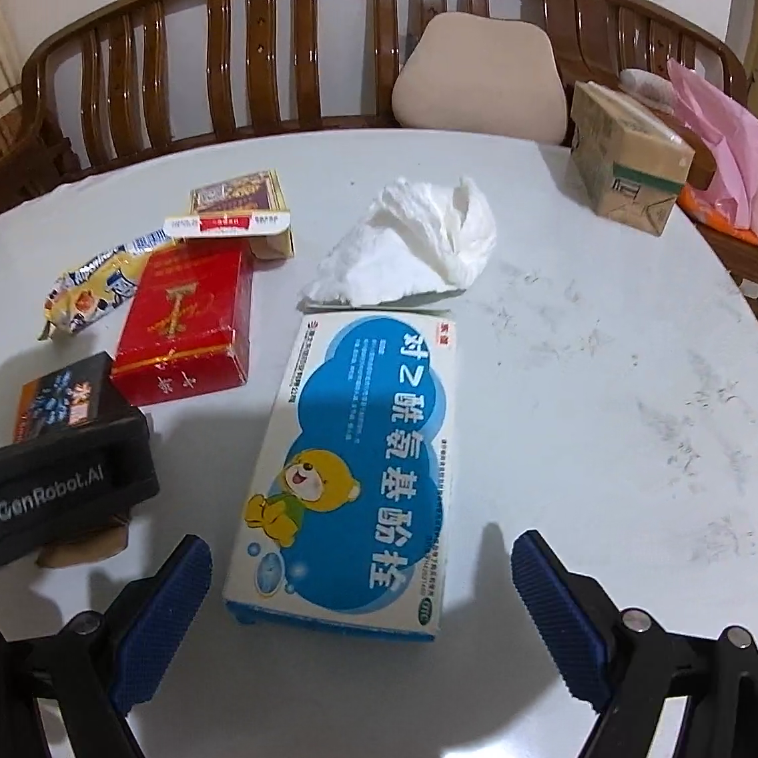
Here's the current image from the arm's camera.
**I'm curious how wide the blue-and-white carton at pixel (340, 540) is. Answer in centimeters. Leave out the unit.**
5.9

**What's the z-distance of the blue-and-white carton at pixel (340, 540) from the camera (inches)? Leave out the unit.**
4.4

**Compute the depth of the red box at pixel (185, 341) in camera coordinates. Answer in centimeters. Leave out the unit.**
14.9

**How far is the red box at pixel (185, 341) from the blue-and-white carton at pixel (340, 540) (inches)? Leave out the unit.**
3.9

